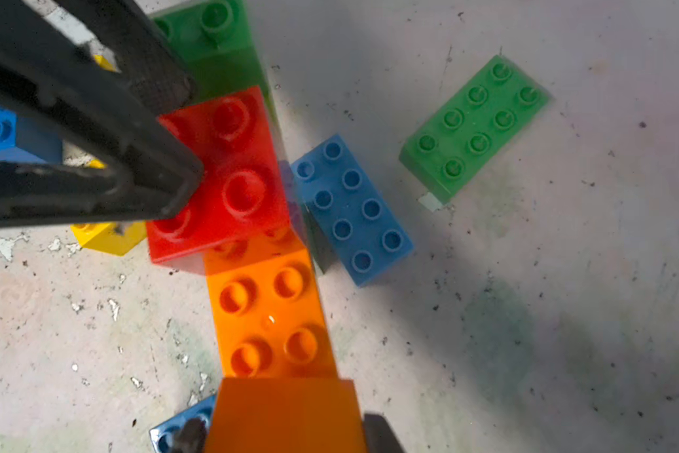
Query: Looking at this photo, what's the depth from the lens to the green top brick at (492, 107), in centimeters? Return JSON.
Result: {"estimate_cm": 21.3}
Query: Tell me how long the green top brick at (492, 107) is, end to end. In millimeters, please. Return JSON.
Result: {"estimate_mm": 69}
